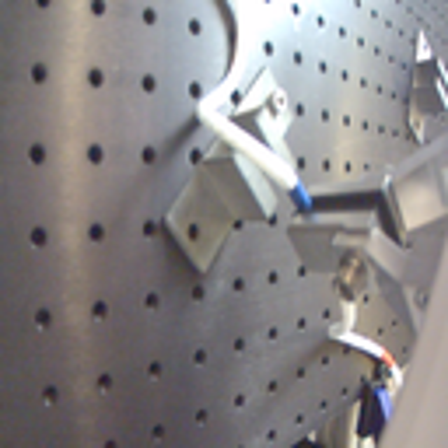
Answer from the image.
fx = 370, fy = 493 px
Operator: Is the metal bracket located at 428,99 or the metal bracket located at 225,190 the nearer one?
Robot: The metal bracket located at 225,190
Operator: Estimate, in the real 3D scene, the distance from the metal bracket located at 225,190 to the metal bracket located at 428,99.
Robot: Around 24.3cm
